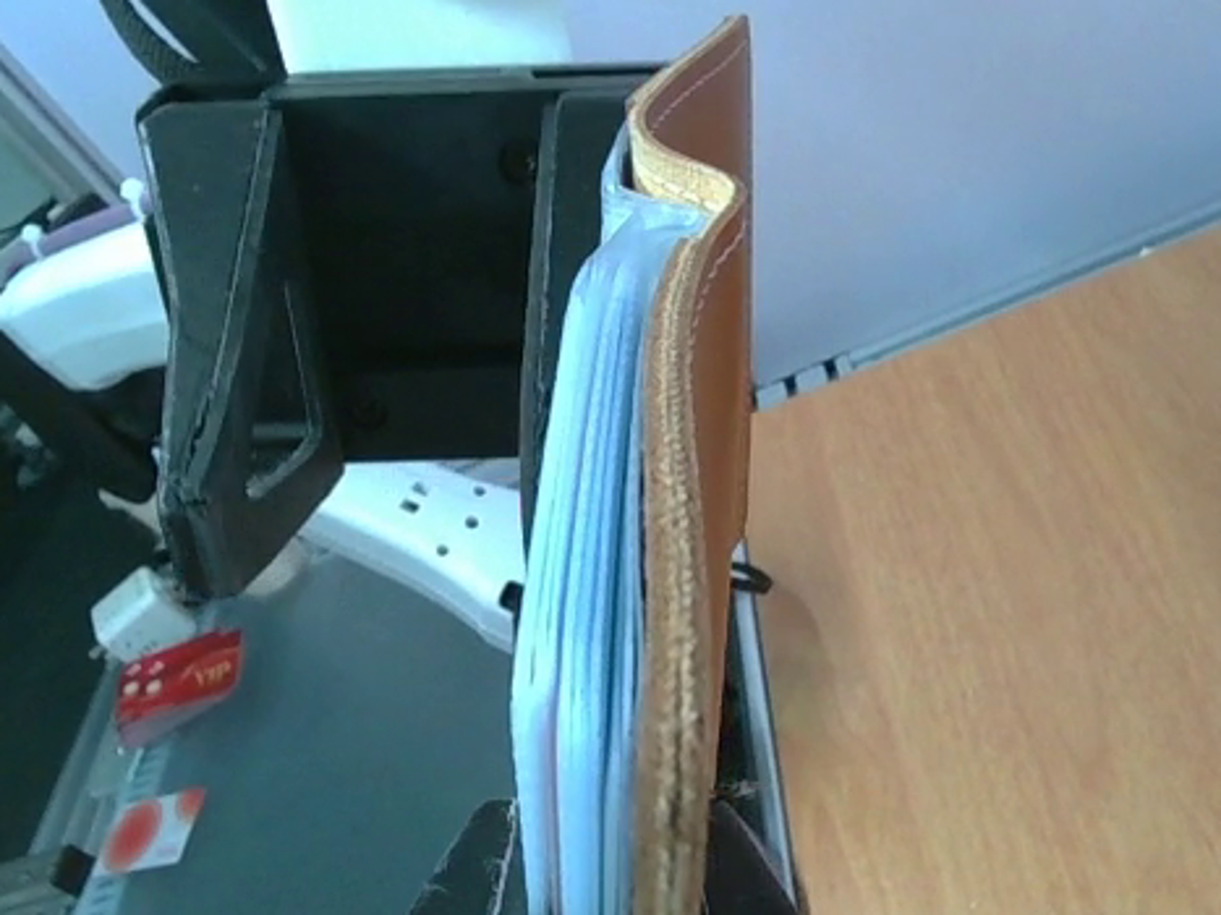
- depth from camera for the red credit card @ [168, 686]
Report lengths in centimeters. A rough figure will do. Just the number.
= 76
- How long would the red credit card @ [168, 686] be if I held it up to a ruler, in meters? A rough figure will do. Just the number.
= 0.11
